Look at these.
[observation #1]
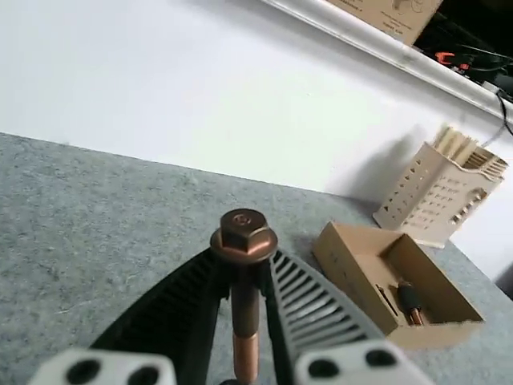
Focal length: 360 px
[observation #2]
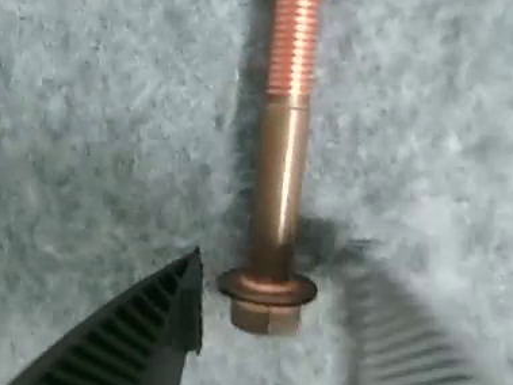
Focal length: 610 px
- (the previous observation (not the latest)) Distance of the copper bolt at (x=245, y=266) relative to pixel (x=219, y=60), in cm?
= 38.9
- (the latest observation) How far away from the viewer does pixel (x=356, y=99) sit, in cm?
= 12.2
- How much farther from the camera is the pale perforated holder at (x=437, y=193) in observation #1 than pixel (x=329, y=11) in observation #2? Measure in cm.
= 47.3
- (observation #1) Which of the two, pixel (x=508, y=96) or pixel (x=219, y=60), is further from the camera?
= pixel (x=508, y=96)
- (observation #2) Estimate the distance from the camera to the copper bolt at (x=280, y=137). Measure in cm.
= 11.8
